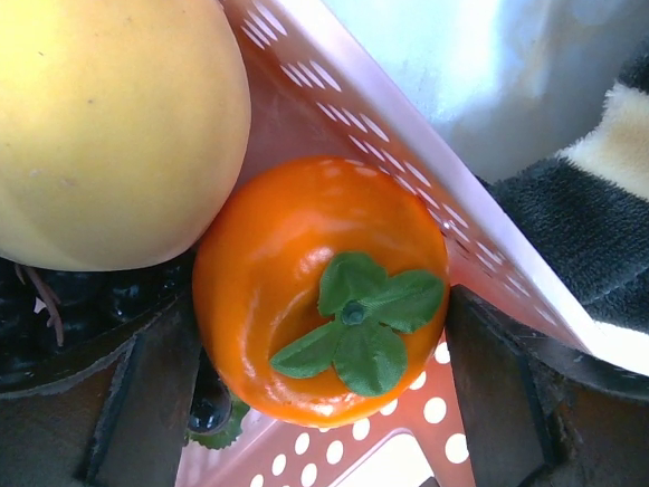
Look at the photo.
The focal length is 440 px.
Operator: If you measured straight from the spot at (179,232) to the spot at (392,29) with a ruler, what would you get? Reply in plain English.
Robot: A straight line from the spot at (179,232) to the spot at (392,29) would be 10.0 centimeters long.
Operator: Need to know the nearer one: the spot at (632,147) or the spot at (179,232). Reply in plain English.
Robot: Measured from the camera, the closer of the spot at (632,147) and the spot at (179,232) is the spot at (179,232).
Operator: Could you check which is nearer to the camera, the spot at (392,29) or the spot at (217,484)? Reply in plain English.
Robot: Between the spot at (217,484) and the spot at (392,29), the nearer to the camera turns out to be the spot at (392,29).
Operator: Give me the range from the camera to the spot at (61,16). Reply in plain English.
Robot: The z-distance from the camera to the spot at (61,16) is 7.2 centimeters.
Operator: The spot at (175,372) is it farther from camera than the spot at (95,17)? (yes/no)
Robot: Yes.
